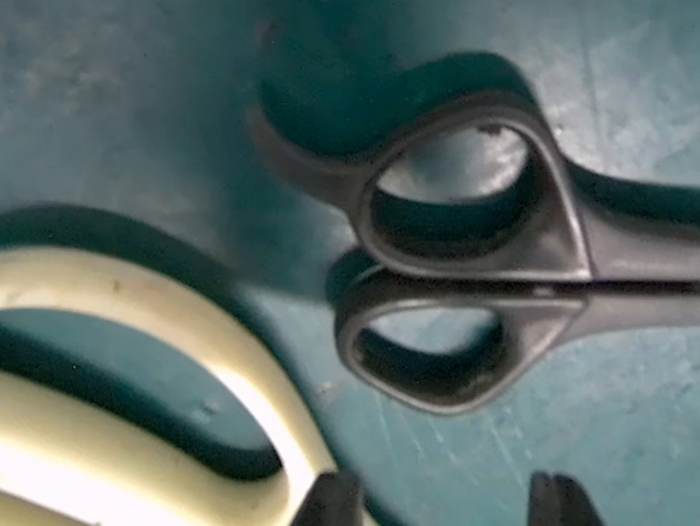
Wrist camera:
- pixel (144, 154) distance from lens: 0.10 meters.
- camera proximity pixel (453, 364) vs pixel (101, 295): Pixel (101, 295).
- depth reading for pixel (133, 353): 0.12 meters.
- depth of pixel (652, 242): 0.11 meters.
- depth at pixel (392, 56): 0.09 meters.
